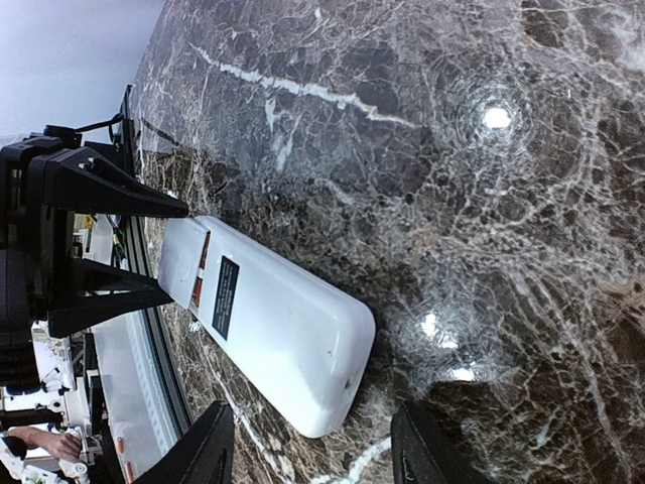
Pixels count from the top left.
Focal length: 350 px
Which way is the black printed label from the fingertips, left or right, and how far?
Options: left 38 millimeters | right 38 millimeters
left 38 millimeters
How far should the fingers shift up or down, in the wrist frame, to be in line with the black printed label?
Up 10 millimeters.
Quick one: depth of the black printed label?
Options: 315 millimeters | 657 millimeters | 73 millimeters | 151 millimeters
151 millimeters
